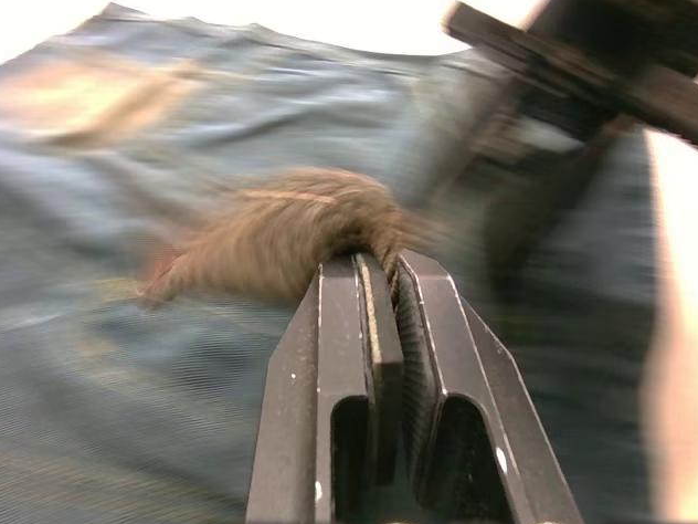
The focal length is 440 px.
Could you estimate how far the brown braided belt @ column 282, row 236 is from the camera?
0.094 metres
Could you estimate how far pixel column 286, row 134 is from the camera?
0.275 metres
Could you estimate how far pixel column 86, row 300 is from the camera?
0.187 metres
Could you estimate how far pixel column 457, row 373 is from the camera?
0.061 metres
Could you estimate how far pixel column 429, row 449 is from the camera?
0.062 metres
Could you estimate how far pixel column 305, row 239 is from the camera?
0.090 metres
